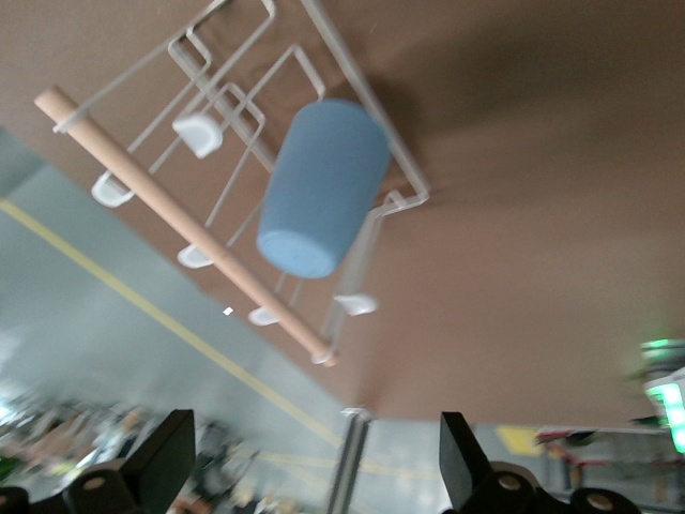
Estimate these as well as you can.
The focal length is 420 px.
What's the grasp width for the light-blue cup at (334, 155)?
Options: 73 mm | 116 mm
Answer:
73 mm
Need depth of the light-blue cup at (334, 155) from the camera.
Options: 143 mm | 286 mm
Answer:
286 mm
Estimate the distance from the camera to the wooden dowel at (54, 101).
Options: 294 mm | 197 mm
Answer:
197 mm
